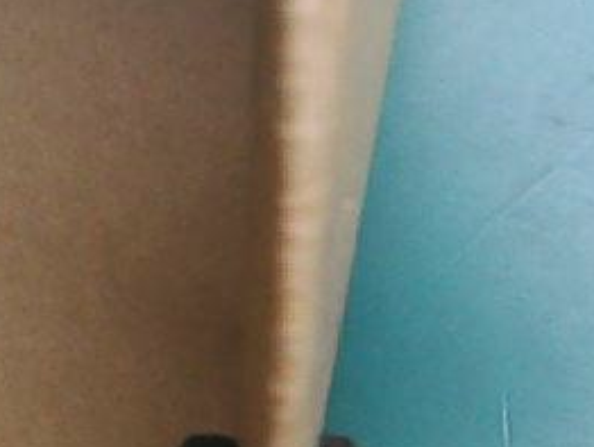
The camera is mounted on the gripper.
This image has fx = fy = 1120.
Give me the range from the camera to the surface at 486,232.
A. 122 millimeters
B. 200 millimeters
B. 200 millimeters
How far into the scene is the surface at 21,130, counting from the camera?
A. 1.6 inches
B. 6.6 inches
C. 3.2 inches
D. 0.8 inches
B. 6.6 inches
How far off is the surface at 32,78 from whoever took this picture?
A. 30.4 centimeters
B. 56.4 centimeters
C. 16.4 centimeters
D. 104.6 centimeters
C. 16.4 centimeters
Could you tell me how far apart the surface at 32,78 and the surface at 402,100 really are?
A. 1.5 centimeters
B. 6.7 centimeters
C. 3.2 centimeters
B. 6.7 centimeters
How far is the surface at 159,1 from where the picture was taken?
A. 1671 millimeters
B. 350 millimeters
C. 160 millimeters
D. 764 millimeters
C. 160 millimeters
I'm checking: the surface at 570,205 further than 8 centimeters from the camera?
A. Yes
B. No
A. Yes
